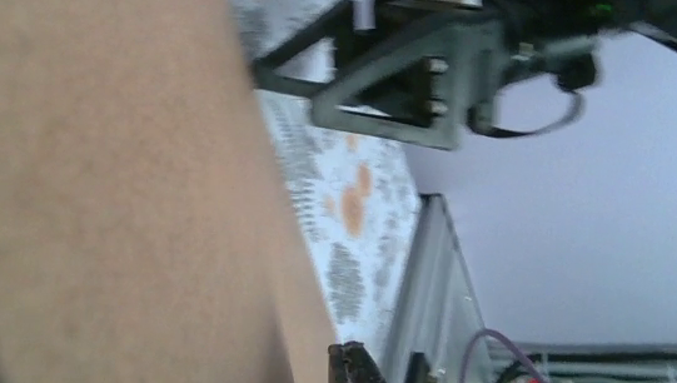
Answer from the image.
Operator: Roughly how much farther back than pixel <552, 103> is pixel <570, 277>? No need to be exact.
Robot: Roughly 14 centimetres.
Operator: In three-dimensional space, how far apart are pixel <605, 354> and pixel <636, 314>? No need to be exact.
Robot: Roughly 8 centimetres.
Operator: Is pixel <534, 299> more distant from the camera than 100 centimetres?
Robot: Nope.
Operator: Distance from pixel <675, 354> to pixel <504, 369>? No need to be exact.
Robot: Roughly 21 centimetres.
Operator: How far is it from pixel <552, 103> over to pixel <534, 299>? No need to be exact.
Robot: Roughly 29 centimetres.
